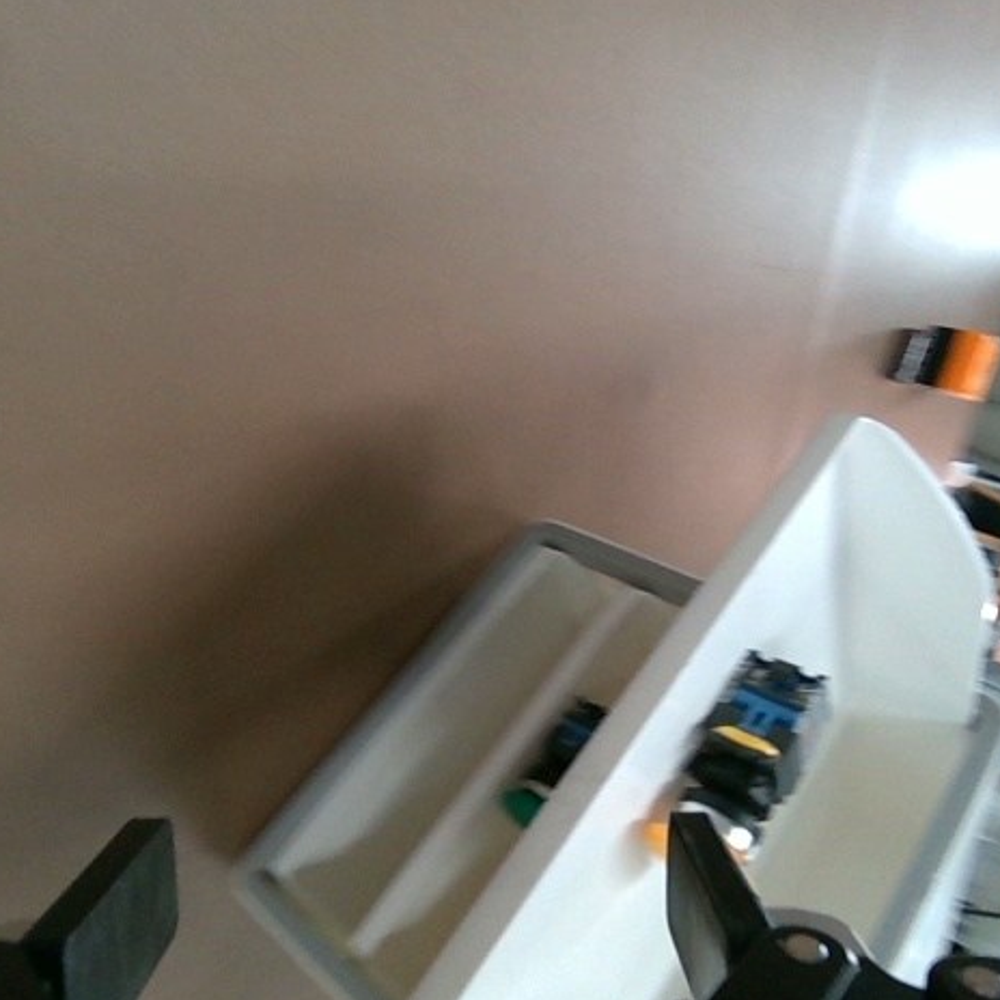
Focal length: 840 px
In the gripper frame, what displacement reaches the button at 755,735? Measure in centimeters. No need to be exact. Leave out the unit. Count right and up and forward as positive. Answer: 12, -3, 15
